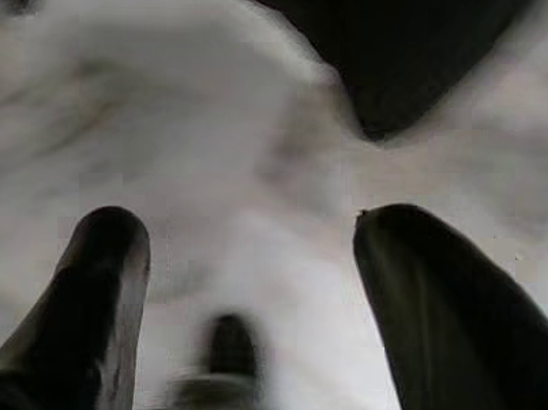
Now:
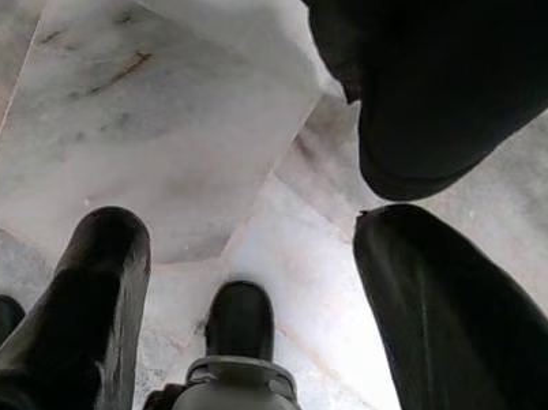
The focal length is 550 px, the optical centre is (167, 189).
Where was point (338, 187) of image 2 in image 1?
[308, 205]
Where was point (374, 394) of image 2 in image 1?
[372, 403]
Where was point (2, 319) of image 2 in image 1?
out of view
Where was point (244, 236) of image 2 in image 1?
[226, 265]
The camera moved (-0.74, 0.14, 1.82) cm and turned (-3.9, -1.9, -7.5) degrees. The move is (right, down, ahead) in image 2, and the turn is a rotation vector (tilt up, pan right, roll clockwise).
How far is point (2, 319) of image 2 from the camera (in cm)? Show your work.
Match in image 1: out of view, so can't triangulate
Depth: about 65.1 cm
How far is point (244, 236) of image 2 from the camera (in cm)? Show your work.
Match in image 1: (226, 265)
Lens distortion: small
Without the rotation = (226, 265) rotated by (3.9, 1.9, 7.5) degrees = (236, 236)
Parallax in x = 236 - 244 = -8 px, too small to triangulate
Depth: about 62.5 cm
